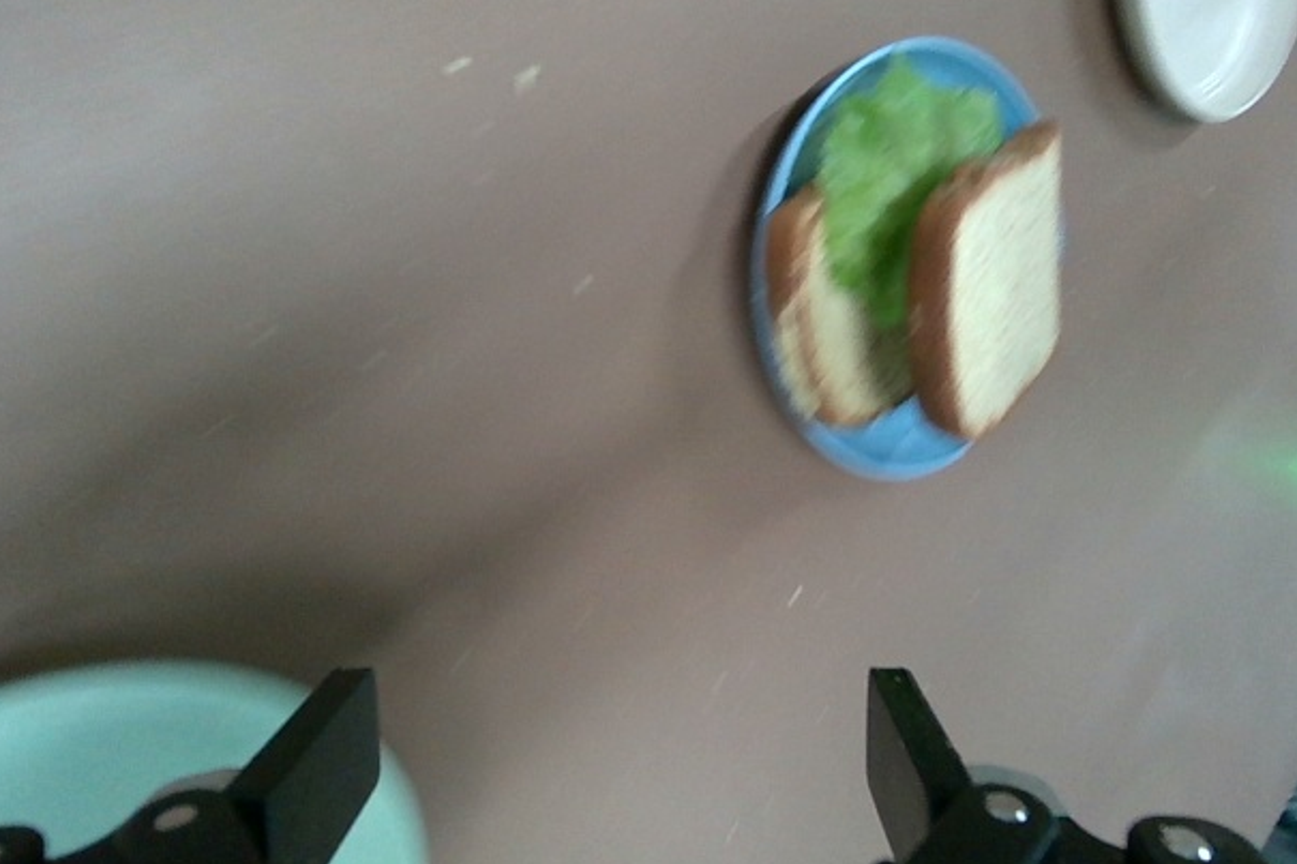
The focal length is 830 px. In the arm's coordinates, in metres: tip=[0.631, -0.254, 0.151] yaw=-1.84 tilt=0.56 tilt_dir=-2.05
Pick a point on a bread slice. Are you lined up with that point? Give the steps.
Bread slice: at (987, 234)
Going straight down, the gripper lands at: (417, 474)
Gap right in the image ≈ 0.206 m
Gap up in the image ≈ 0.079 m
Image right, in the arm's axes = (cos(yaw), sin(yaw)) = (cos(-1.84), sin(-1.84)) = (-0.266, -0.964)
Image up, in the arm's axes = (-sin(yaw), cos(yaw)) = (0.964, -0.266)
Move = gap right · image right + gap up · image up = 0.206 · (-0.266, -0.964) + 0.079 · (0.964, -0.266) = (0.021, -0.220) m
Target = tip + move = (0.631, -0.254) + (0.021, -0.220) = (0.652, -0.474) m
Length of the move = √(0.021² + (-0.220)²) = 0.221 m
Lined up (within 0.02 m)? 0.221 ≥ 0.02, so no
